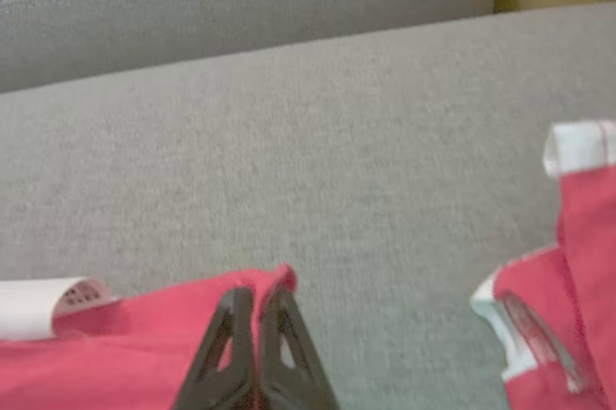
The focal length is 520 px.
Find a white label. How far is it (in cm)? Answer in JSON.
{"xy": [17, 305], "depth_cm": 16.1}
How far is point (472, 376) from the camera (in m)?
0.154
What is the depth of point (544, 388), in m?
0.143
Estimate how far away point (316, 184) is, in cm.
20.2
